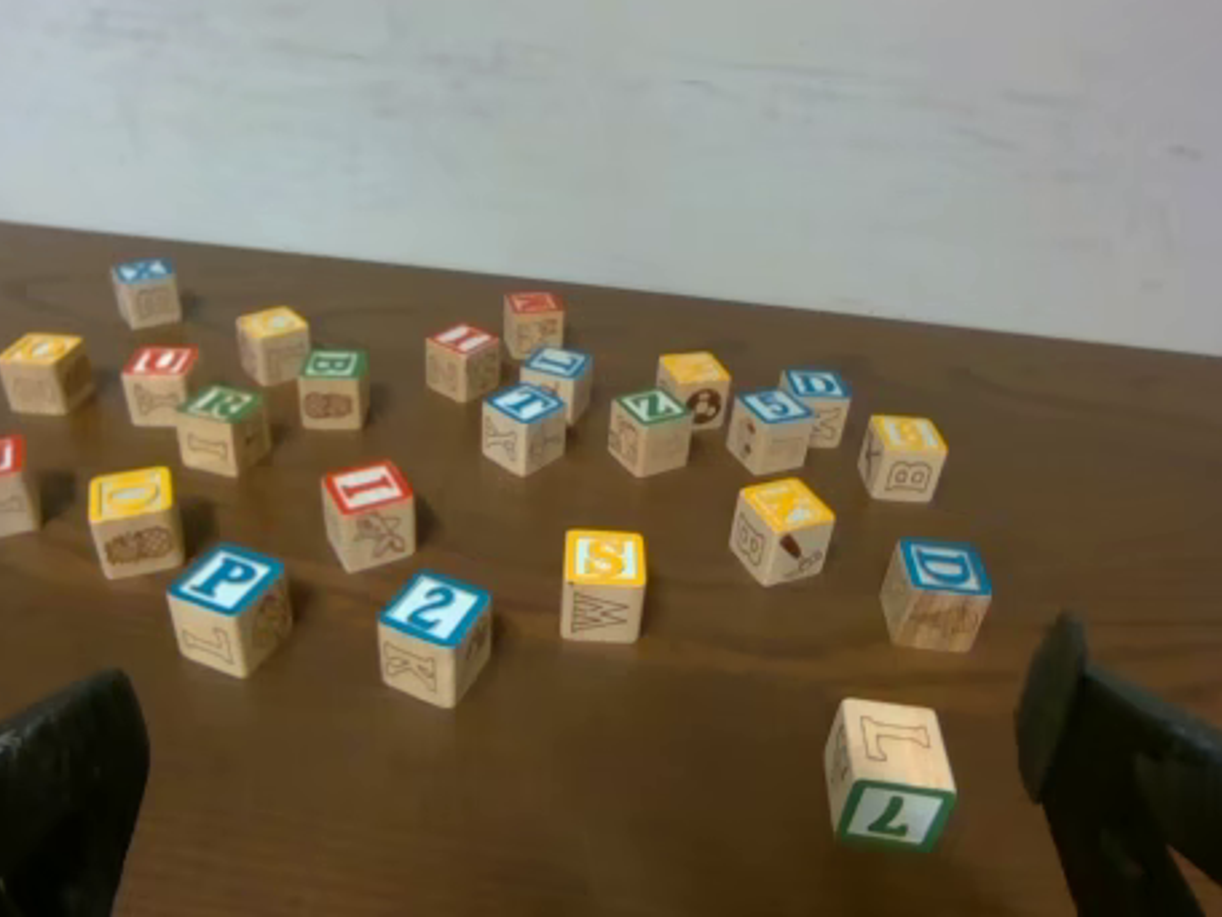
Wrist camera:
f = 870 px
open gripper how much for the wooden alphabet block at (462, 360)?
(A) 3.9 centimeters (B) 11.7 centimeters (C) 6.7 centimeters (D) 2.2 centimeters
(A)
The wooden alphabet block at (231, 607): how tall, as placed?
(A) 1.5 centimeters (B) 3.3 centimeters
(B)
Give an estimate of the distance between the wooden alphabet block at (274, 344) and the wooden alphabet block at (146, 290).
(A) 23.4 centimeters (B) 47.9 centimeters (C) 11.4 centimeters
(C)
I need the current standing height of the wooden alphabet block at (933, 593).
3.3 centimeters.
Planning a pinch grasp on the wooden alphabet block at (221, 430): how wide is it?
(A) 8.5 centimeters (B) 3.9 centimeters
(B)
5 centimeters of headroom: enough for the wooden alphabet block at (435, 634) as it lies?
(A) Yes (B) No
(A)
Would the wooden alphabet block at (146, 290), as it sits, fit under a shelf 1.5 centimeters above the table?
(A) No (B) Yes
(A)
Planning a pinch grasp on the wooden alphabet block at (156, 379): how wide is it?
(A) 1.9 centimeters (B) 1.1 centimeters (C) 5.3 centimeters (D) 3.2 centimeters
(D)
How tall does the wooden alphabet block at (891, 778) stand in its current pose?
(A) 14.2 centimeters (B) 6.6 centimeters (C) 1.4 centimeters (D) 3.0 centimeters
(D)
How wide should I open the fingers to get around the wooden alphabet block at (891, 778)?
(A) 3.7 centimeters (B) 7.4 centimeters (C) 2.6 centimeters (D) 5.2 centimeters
(A)
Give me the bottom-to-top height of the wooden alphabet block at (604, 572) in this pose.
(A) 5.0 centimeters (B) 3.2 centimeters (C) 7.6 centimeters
(B)
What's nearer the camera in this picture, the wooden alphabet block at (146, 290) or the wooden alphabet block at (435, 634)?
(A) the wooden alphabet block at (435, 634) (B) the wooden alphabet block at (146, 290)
(A)
